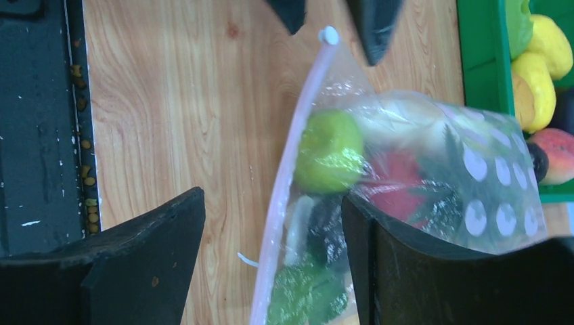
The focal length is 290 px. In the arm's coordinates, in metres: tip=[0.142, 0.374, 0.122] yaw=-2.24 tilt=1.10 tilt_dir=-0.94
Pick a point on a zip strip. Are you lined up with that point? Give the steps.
Zip strip: at (284, 203)
Where the gripper would land if lowered vertically: (218, 199)
Error right in the picture ≈ 0.033 m
Error up in the picture ≈ -0.003 m
Picture right, in the arm's axes = (cos(yaw), sin(yaw)) = (cos(-2.24), sin(-2.24)) = (-0.620, -0.784)
Picture up, in the arm's axes = (-sin(yaw), cos(yaw)) = (0.784, -0.620)
Move = error right × picture right + error up × picture up = 0.033 × (-0.620, -0.784) + (-0.003) × (0.784, -0.620) = (-0.023, -0.024) m
Target = tip + move = (0.142, 0.374) + (-0.023, -0.024) = (0.119, 0.350) m
Length of the move = √((-0.023)² + (-0.024)²) = 0.033 m
Lined up (within 0.02 m)? 0.033 ≥ 0.02, so no
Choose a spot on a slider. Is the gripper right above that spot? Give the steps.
Slider: at (329, 34)
Where the gripper would land if lowered vertically: (218, 199)
Error right in the picture ≈ 0.072 m
Error up in the picture ≈ 0.137 m
Picture right, in the arm's axes = (cos(yaw), sin(yaw)) = (cos(-2.24), sin(-2.24)) = (-0.620, -0.784)
Picture up, in the arm's axes = (-sin(yaw), cos(yaw)) = (0.784, -0.620)
Move = error right × picture right + error up × picture up = 0.072 × (-0.620, -0.784) + 0.137 × (0.784, -0.620) = (0.063, -0.141) m
Target = tip + move = (0.142, 0.374) + (0.063, -0.141) = (0.205, 0.233) m
Length of the move = √(0.063² + (-0.141)²) = 0.154 m
Lined up (within 0.02 m)? 0.154 ≥ 0.02, so no
